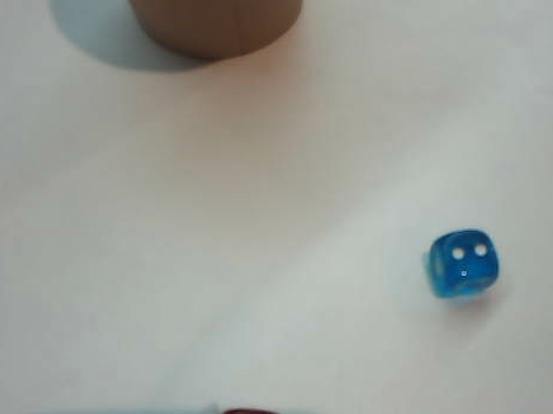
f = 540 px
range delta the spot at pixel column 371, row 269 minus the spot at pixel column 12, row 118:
-28 mm.
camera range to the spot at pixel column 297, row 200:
134 mm.
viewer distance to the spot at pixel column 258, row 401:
110 mm.
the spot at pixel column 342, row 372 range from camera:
112 mm.
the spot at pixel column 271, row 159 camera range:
140 mm.
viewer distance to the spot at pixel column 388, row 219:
129 mm.
